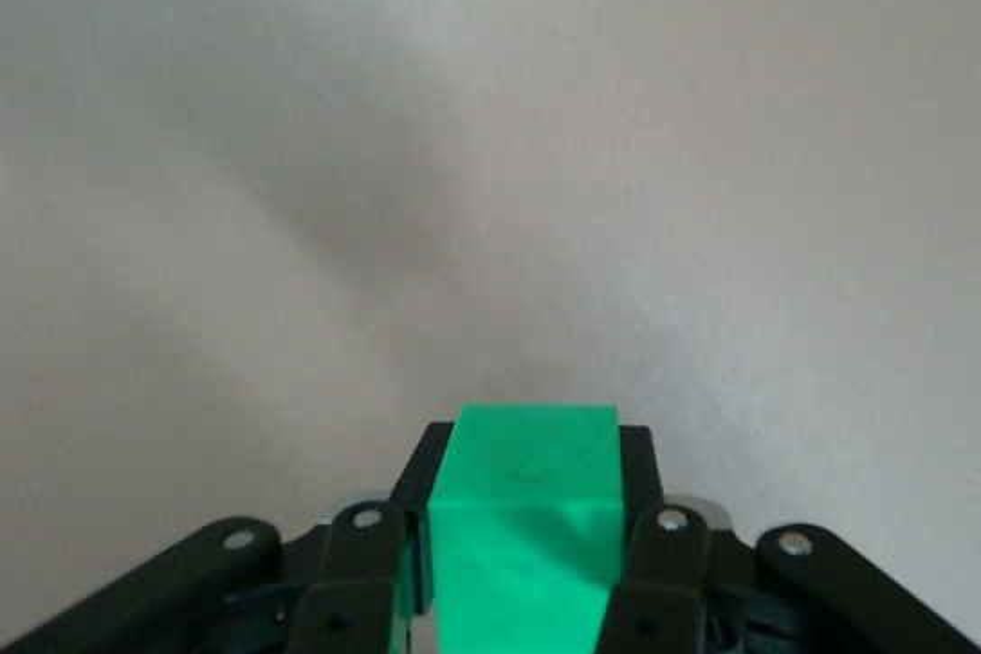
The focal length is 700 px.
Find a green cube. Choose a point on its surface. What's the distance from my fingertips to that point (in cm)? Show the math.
Where the fingertips would meet: pixel (538, 495), depth ≈ 16.4 cm
Green cube: pixel (527, 503), depth ≈ 12.1 cm
Forward = object depth − fingertip depth = 12.1 − 16.4 = -4.3 cm
Right of the fingertips ≈ 0.1 cm
Down from the fingertips ≈ -1.5 cm
Total distance = √(forward² + right² + down²) = √((-4.3)² + 0.1² + (-1.5)²) = 4.6 cm
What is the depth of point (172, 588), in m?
0.098
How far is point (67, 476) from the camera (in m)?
0.239
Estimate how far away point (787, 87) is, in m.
0.257
